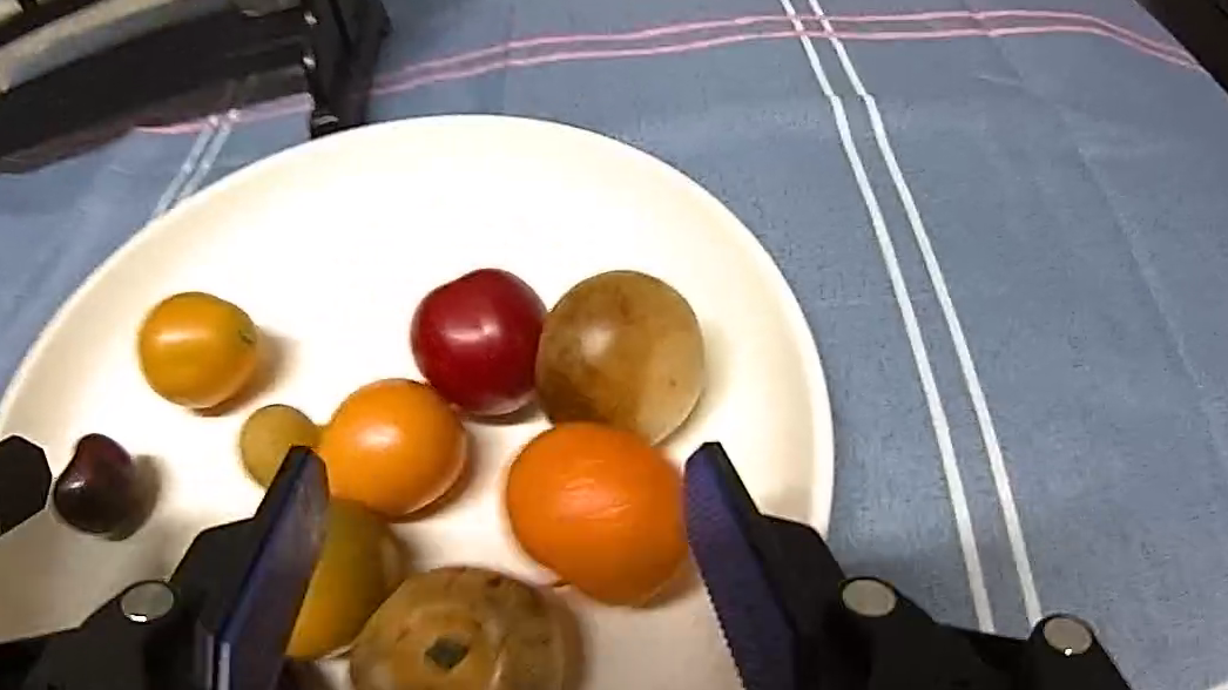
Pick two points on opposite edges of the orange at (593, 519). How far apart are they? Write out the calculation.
Actual size ~ 3.3 cm
Opposite edges: (556, 573), (647, 442)
Apparent size = sqrt((647 - 556)**2 + (573 - 442)**2) = 160 px
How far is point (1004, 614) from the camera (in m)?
0.126
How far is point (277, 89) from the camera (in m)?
0.380
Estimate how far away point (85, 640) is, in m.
0.064
